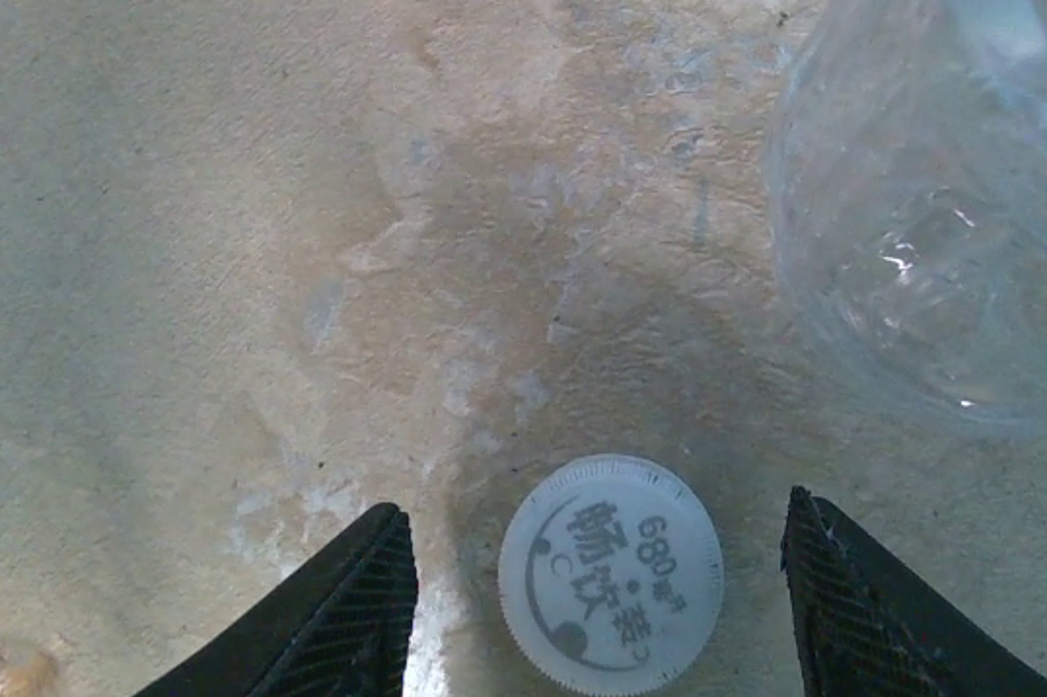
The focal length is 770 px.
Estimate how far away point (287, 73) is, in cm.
12.7
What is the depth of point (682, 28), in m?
0.124
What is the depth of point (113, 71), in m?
0.129
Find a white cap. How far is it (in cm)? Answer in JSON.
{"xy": [610, 575], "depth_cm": 9.3}
